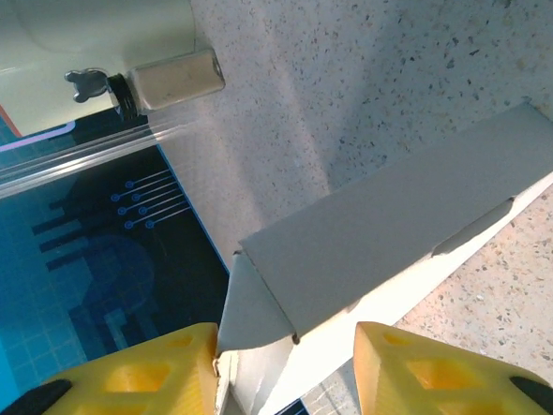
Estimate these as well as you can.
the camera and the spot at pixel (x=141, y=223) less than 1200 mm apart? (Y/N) Y
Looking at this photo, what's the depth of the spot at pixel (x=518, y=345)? 190 mm
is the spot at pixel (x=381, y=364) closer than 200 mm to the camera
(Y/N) Y
